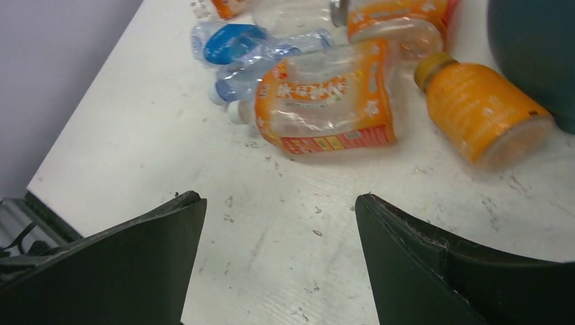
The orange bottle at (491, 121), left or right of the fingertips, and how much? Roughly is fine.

Right by 16 centimeters

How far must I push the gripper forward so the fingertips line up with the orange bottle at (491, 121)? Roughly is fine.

8 centimeters

